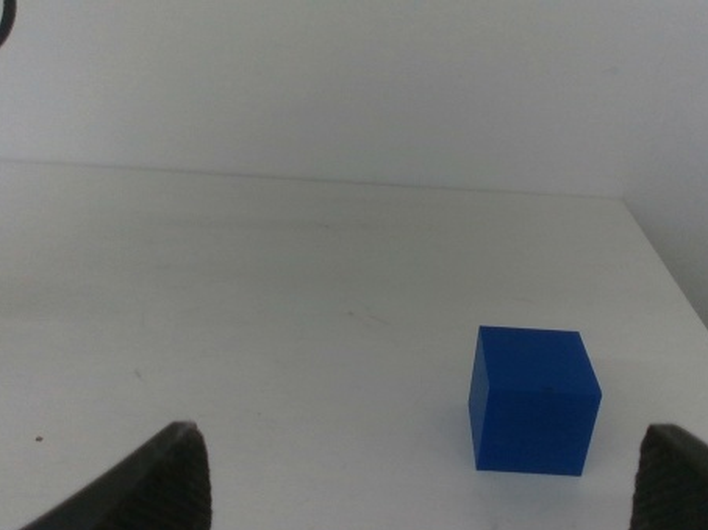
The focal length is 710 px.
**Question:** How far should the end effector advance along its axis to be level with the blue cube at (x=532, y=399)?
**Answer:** 178 mm

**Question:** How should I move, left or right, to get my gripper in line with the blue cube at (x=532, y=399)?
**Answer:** Right

